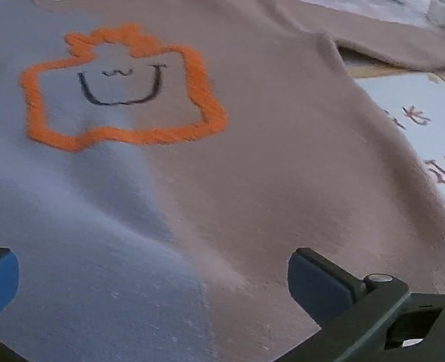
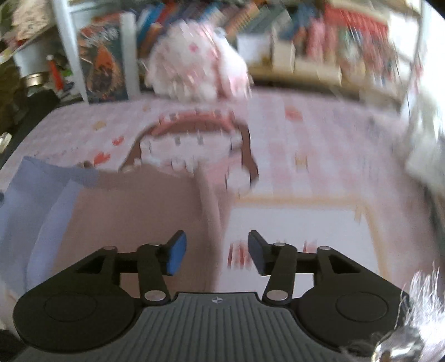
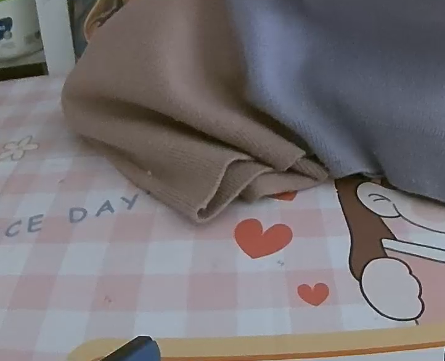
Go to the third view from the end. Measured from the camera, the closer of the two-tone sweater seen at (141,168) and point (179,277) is point (179,277).
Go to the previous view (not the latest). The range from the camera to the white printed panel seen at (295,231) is 0.207 m.
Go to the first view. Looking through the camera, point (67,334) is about 0.158 m away.
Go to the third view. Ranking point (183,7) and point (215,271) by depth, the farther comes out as point (183,7).
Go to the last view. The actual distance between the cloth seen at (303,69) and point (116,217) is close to 0.153 m.
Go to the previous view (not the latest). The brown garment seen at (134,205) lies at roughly 0.210 m from the camera.
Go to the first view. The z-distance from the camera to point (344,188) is 0.251 m.
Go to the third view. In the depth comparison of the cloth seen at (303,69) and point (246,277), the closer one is point (246,277).
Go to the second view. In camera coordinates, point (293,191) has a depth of 0.243 m.
